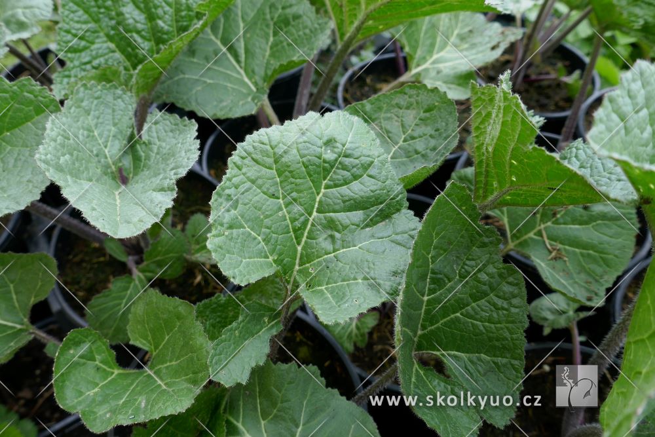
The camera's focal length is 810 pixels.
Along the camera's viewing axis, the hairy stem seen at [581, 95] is sixty-six centimetres out.
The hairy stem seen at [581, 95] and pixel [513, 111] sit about twenty-eight centimetres from each other.
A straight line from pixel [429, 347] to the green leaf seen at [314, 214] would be ten centimetres long.
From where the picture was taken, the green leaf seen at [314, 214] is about forty-four centimetres away.
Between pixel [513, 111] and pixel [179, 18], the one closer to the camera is pixel [513, 111].
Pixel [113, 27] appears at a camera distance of fifty-four centimetres.
